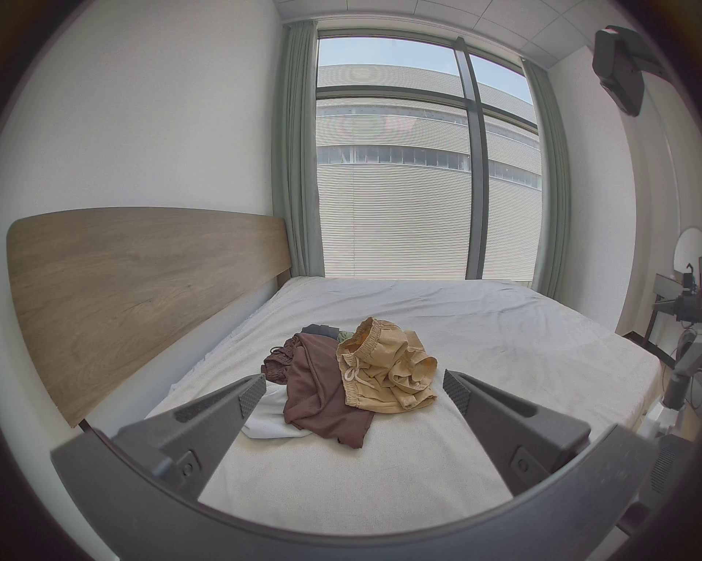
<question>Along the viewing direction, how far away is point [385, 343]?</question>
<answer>44 cm.</answer>
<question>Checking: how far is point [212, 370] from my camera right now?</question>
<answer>Estimated at 45 cm.</answer>
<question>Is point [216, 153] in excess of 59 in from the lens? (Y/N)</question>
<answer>N.</answer>
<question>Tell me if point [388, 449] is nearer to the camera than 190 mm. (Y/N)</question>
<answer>N.</answer>
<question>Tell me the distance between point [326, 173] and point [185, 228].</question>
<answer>It's about 125 cm.</answer>
